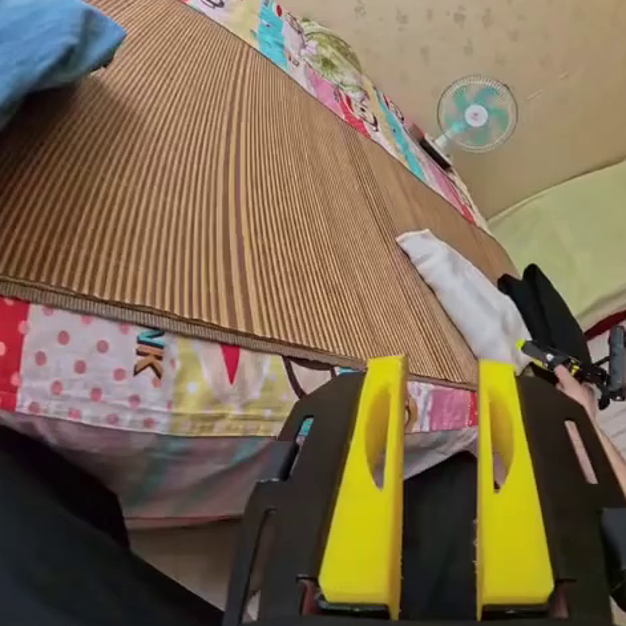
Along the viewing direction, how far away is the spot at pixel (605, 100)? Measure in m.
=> 1.68 m
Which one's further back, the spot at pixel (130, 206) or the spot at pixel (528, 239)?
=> The spot at pixel (528, 239)
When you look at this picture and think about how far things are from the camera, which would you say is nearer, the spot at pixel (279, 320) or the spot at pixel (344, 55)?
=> The spot at pixel (279, 320)
